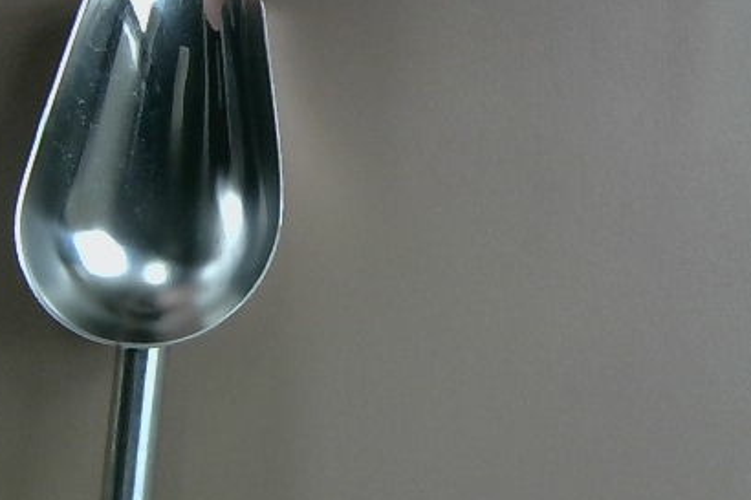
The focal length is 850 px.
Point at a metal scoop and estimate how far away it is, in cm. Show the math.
Pixel: (147, 176)
Edges: (15, 244), (236, 310)
Size in pixels = √((236 − 15)² + (310 − 244)²) = 231 px
Physical size ≈ 8.6 cm
Distance from the camera = focal length × physical size ÷ size in pixels = 850 × 8.6 ÷ 231 = 31.6 cm
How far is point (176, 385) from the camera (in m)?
0.36
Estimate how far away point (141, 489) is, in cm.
32.6
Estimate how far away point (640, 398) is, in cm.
35.8
